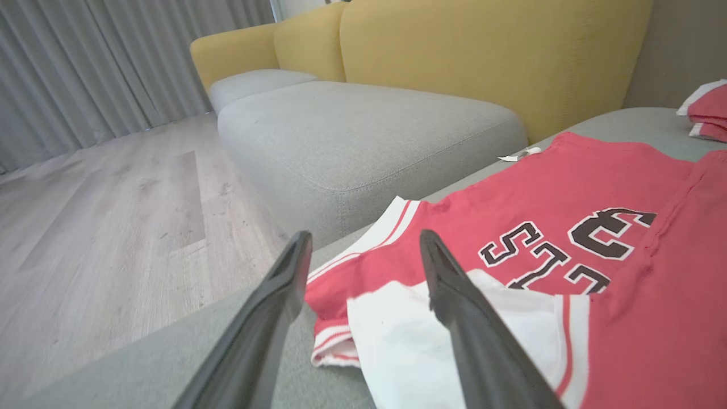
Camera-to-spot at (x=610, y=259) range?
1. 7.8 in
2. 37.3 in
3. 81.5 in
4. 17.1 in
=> 1
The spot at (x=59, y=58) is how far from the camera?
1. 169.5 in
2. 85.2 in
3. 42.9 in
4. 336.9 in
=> 2
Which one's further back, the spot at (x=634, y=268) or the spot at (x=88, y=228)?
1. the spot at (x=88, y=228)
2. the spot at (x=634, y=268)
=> 1
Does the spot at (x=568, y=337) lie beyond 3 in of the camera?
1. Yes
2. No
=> 1
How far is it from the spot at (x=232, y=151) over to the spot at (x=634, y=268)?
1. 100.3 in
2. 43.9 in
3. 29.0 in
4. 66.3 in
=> 2
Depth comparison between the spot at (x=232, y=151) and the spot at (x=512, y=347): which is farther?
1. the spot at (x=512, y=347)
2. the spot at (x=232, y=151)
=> 2
